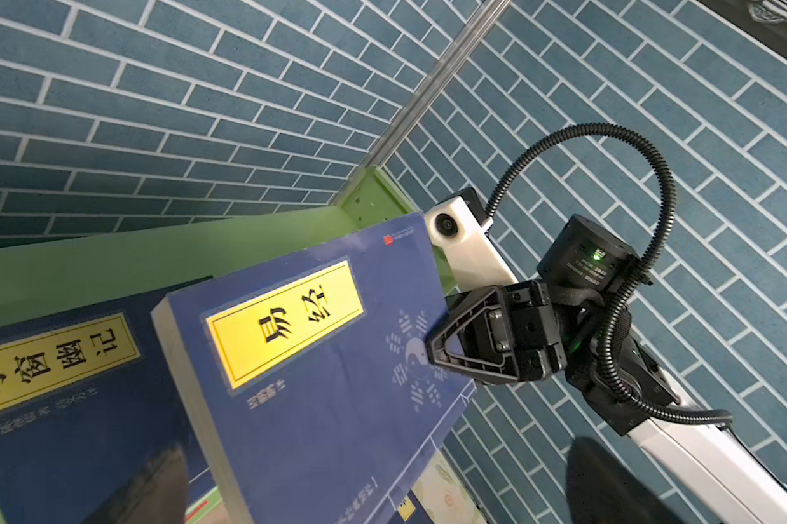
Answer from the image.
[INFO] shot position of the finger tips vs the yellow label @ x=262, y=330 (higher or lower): lower
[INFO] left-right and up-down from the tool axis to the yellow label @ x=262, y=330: left 0.049 m, down 0.045 m
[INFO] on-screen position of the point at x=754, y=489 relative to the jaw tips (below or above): below
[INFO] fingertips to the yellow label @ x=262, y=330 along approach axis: 0.091 m
